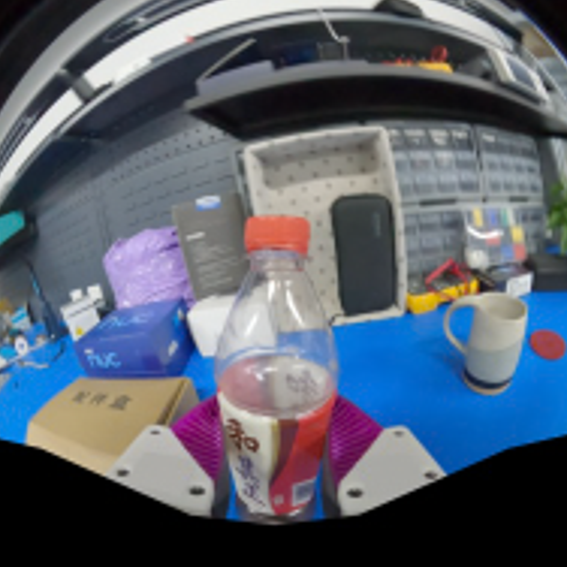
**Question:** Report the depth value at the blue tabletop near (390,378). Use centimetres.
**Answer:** ~31.7 centimetres

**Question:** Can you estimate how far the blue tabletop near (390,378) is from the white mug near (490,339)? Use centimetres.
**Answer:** ~14.8 centimetres

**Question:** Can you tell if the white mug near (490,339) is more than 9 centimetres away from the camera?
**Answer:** Yes

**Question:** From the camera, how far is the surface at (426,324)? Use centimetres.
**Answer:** ~42.1 centimetres

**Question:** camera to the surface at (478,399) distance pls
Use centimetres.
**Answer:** ~22.3 centimetres

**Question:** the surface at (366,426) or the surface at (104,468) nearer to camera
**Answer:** The surface at (366,426)

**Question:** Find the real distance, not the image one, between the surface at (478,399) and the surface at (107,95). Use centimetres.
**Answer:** ~97.3 centimetres

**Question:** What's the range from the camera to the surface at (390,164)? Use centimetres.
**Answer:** ~38.2 centimetres

